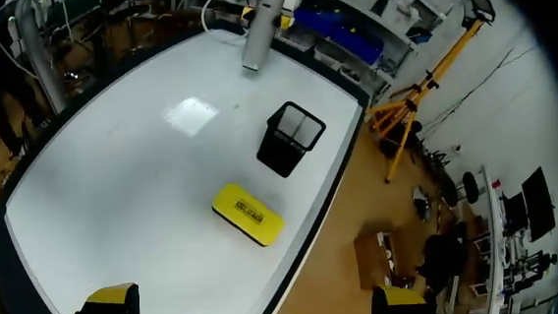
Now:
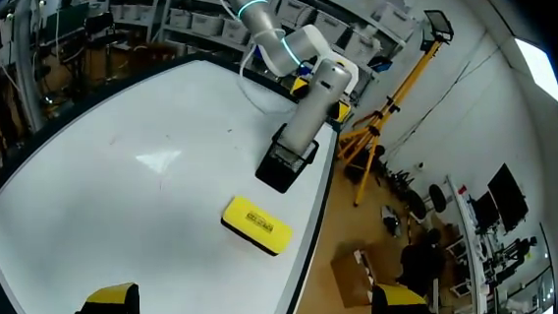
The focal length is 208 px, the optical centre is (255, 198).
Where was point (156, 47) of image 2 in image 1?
[182, 14]
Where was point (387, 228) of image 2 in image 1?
[417, 211]
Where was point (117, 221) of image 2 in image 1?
[117, 206]
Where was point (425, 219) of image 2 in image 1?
[456, 208]
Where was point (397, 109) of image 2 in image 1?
[436, 86]
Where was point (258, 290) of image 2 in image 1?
[242, 280]
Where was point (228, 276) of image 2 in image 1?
[213, 263]
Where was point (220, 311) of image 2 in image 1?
[202, 296]
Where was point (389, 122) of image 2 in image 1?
[427, 98]
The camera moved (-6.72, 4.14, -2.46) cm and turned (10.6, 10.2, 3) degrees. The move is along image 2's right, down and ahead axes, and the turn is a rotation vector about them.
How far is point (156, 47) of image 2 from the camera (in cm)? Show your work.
In image 1: (182, 14)
Lens distortion: too large to triangulate
Estimated depth ~ 153.2 cm
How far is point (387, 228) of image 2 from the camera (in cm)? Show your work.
In image 1: (417, 211)
Lens distortion: too large to triangulate
Estimated depth ~ 175.7 cm
